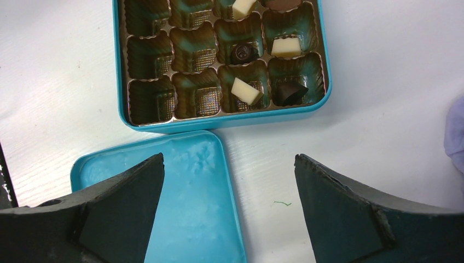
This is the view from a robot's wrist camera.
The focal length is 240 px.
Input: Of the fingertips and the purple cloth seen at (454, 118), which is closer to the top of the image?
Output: The purple cloth seen at (454, 118).
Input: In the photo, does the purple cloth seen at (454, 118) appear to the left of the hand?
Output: No.
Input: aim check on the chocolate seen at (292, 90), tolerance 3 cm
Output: No.
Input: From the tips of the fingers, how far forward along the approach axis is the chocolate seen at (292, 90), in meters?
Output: 0.08
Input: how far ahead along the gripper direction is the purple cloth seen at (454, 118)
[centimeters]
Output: 6
